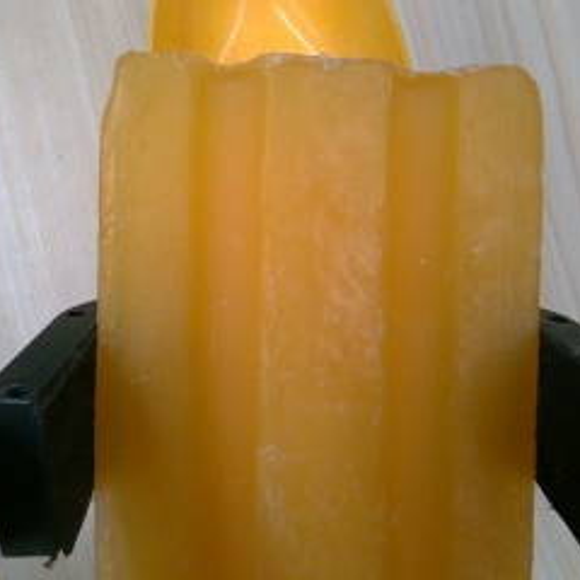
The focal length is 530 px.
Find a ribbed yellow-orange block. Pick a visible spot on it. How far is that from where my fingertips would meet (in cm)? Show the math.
Where the fingertips would meet: at (296, 320), depth ≈ 11.2 cm
Ribbed yellow-orange block: at (322, 194), depth ≈ 7.6 cm
Forward = object depth - fingertip depth = 7.6 - 11.2 = -3.6 cm
Right of the fingertips ≈ 0.1 cm
Down from the fingertips ≈ -2.0 cm
Total distance = sqrt(forward^2 + right^2 + down^2) = sqrt((-3.6)^2 + 0.1^2 + (-2.0)^2) = 4.1 cm
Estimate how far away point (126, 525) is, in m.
0.077
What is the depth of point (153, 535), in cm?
7.7
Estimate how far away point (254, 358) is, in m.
0.077
